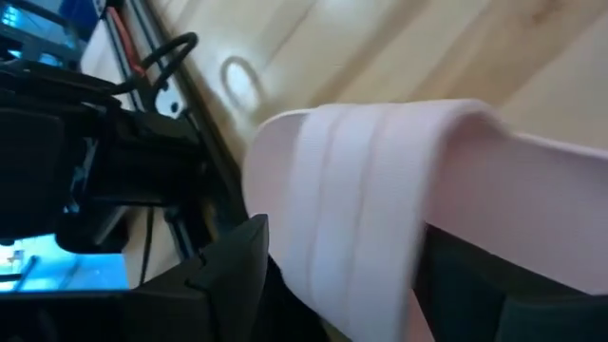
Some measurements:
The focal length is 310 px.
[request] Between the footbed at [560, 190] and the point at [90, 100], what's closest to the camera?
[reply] Pretty sure it's the footbed at [560, 190].
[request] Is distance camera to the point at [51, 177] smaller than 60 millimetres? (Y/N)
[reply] N
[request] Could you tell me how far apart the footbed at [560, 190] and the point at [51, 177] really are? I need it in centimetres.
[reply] ~22.6 centimetres
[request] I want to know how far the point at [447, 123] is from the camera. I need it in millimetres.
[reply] The depth is 100 millimetres.
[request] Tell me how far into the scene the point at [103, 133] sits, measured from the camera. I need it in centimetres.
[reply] About 18.4 centimetres.
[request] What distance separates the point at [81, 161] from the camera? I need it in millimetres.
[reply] Depth: 170 millimetres.
